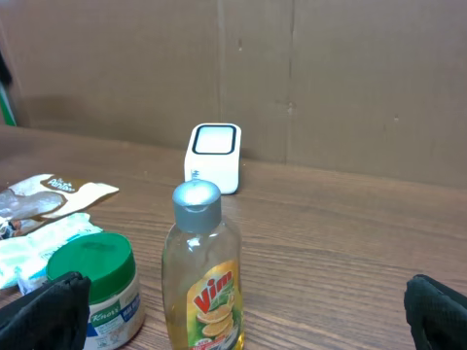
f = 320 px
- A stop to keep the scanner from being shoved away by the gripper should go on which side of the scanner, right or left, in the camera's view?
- left
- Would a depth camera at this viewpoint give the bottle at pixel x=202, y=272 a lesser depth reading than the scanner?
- yes
